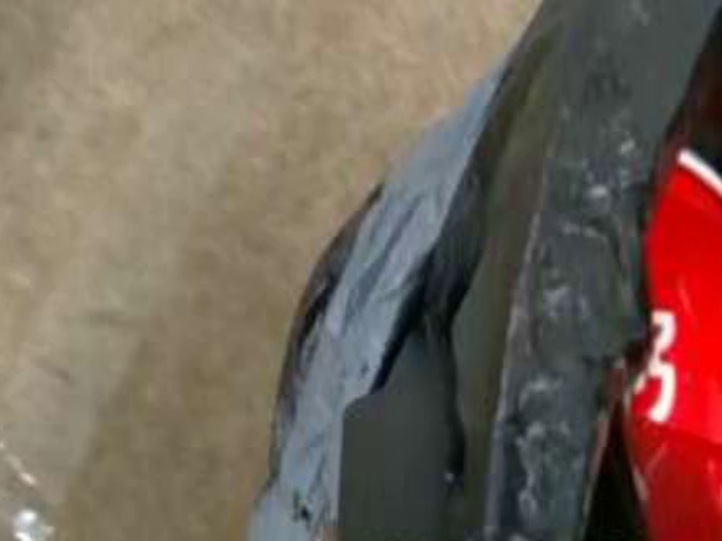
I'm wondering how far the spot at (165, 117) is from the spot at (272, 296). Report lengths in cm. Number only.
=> 10.0
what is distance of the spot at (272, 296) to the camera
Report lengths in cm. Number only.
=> 43.7
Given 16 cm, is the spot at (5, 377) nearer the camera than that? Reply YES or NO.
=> NO.
